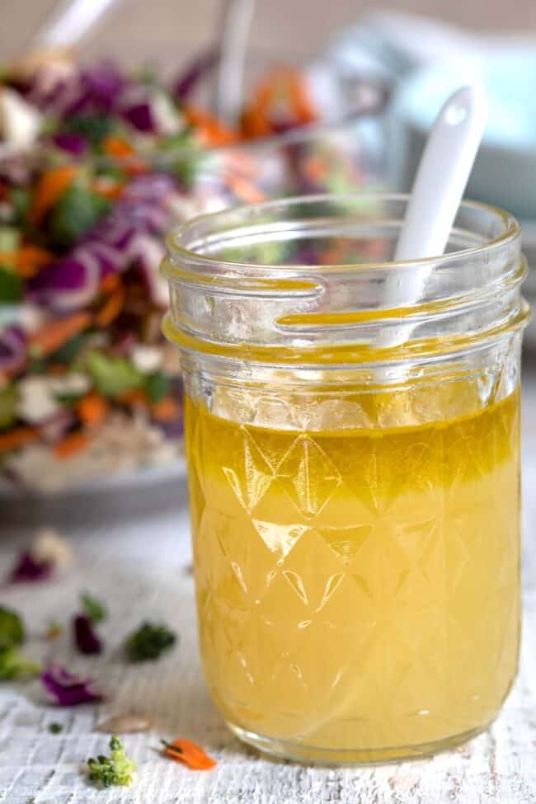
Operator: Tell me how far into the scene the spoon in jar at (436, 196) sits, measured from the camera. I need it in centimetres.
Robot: 34.9 cm
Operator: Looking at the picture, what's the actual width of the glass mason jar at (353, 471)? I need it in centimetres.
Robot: 6.5 cm
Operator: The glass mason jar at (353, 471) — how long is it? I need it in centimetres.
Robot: 11.1 cm
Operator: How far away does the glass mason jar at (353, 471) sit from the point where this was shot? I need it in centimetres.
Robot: 34.2 cm
